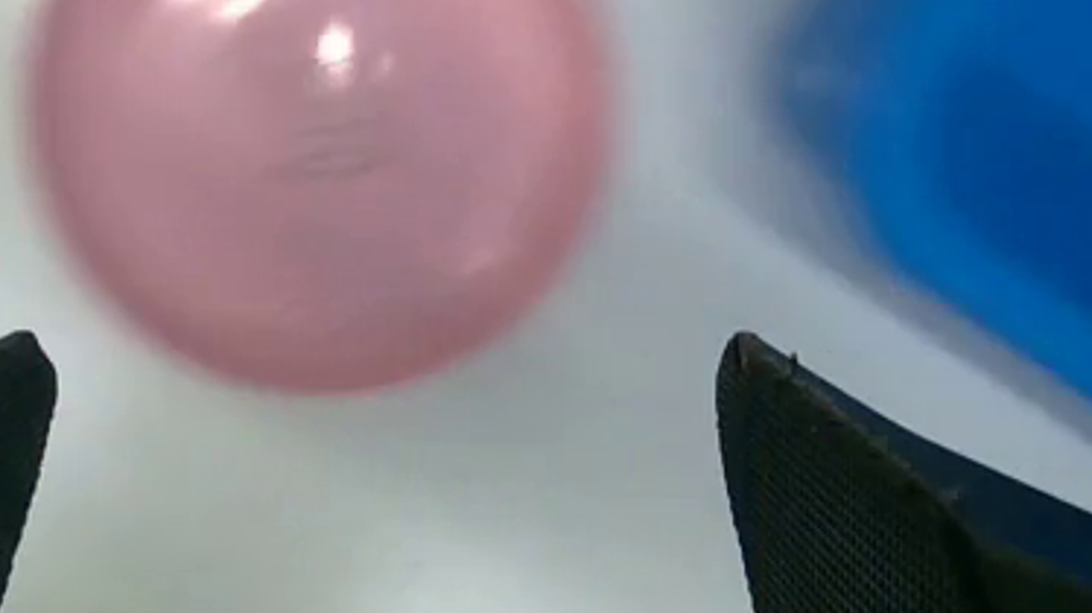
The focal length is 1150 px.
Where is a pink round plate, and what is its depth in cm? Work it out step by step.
Pixel: (322, 94)
Opposite edges: (30, 105), (611, 105)
Apparent size = 611 - 30 = 581 px
Physical size ≈ 21.0 cm
Depth = focal length · physical size / apparent size = 1150 · 21.0 / 581 = 41.6 cm
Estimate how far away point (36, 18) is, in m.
0.40
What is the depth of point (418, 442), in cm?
44.0
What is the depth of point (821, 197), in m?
0.45
